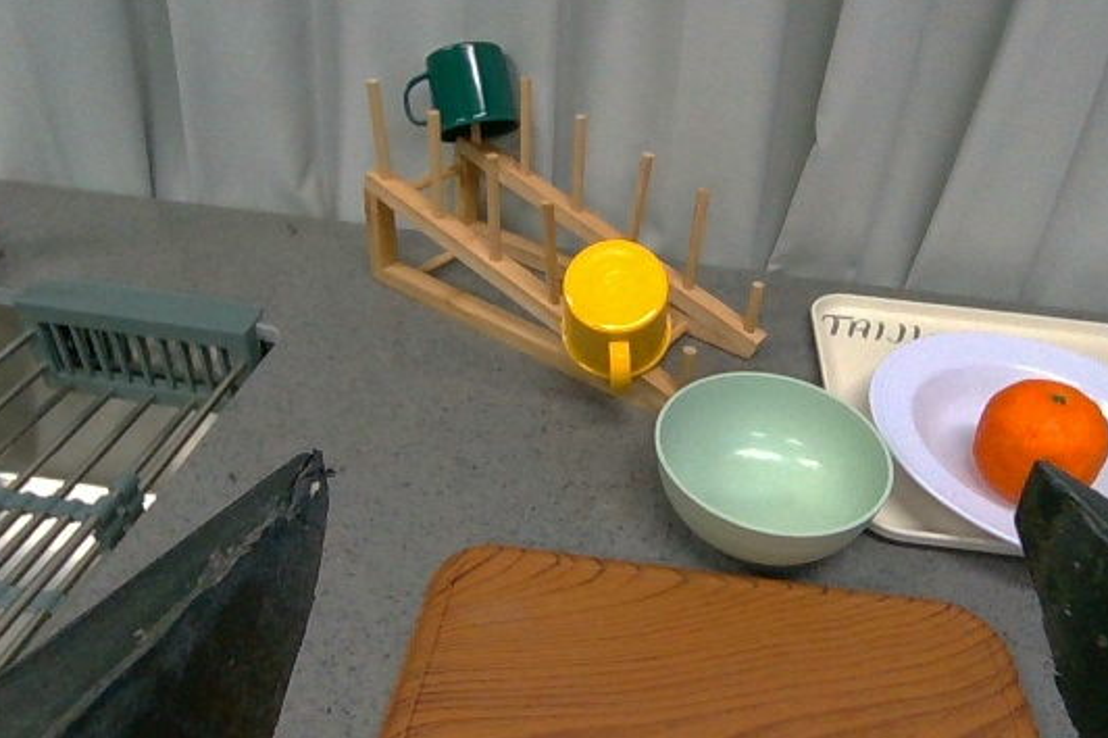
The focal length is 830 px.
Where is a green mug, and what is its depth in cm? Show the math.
Location: (467, 76)
Edge pixels: (455, 45), (463, 132)
Span in pixels = sqrt((463 - 455)^2 + (132 - 45)^2) = 87 px
Actual span ≈ 7.1 cm
Distance = focal length * actual span / span in pixels = 830 * 7.1 / 87 = 67.7 cm
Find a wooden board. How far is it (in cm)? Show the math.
Location: (577, 686)
Edge pixels: (398, 683), (1017, 683)
Span in pixels = 1017 - 398 = 619 px
Actual span ≈ 30.5 cm
Distance = focal length * actual span / span in pixels = 830 * 30.5 / 619 = 40.9 cm
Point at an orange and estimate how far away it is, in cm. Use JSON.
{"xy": [1036, 420], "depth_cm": 50.0}
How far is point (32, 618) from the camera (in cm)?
49.3
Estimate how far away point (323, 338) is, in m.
0.65
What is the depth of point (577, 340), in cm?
54.6
